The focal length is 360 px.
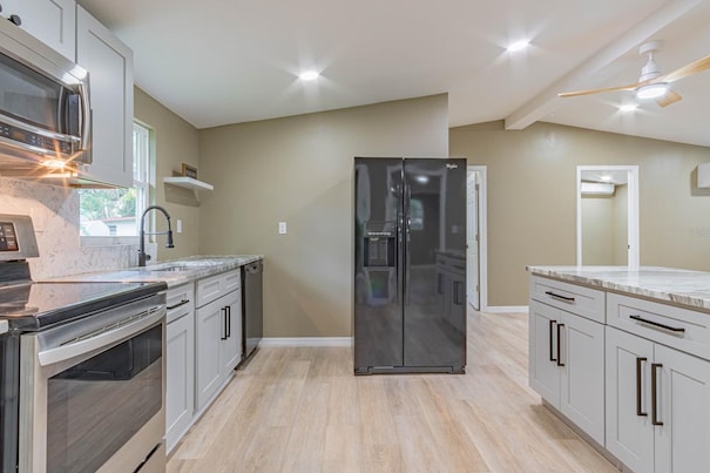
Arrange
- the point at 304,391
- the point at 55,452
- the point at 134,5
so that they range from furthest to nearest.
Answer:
the point at 304,391
the point at 134,5
the point at 55,452

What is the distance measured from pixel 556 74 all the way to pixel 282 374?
12.5ft

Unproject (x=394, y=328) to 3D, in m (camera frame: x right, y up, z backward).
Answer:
(0.33, -0.76, -2.97)

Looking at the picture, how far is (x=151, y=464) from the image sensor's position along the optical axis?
1.52 meters

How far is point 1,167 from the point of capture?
1.49m

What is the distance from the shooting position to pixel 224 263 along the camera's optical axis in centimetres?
266

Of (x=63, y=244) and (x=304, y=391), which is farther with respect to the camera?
(x=304, y=391)

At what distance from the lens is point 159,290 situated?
1.60m

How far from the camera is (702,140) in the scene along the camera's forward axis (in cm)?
499

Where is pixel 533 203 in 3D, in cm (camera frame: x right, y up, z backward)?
(256, 47, -512)

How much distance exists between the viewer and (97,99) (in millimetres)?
1703

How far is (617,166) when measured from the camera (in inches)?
203

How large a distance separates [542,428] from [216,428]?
1933mm

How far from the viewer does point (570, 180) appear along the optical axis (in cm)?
512

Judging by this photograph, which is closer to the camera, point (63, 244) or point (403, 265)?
point (63, 244)

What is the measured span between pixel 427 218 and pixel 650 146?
4.48 m

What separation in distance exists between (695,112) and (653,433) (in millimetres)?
4338

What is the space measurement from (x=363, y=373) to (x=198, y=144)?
2788 mm

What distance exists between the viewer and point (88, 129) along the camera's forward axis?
150 centimetres

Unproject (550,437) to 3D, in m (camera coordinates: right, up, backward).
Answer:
(1.11, -1.14, -2.04)

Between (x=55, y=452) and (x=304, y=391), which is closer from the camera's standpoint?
(x=55, y=452)

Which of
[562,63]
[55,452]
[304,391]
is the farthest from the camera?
[562,63]

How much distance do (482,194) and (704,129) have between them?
283 cm
